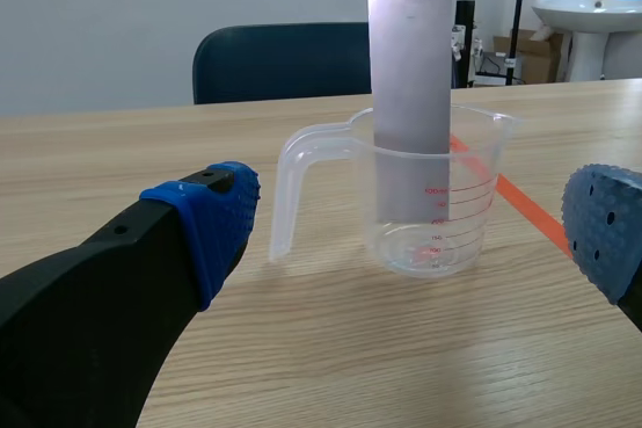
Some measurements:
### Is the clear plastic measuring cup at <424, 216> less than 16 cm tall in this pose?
Yes.

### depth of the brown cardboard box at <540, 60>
Relative to the camera, the brown cardboard box at <540, 60> sits at a depth of 195.1 cm.

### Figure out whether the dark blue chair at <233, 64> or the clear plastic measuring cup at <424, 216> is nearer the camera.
Between the clear plastic measuring cup at <424, 216> and the dark blue chair at <233, 64>, the one closer to the camera is the clear plastic measuring cup.

